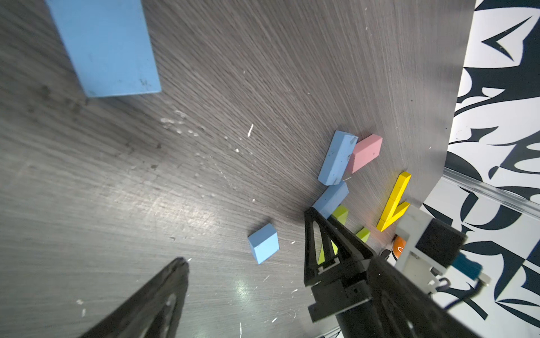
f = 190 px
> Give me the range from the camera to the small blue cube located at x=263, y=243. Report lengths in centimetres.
19.5 cm
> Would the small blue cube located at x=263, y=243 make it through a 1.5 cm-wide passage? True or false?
false
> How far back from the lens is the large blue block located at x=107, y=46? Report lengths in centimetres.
7.6 cm
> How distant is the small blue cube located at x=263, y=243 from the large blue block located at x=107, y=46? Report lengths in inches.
7.1 in
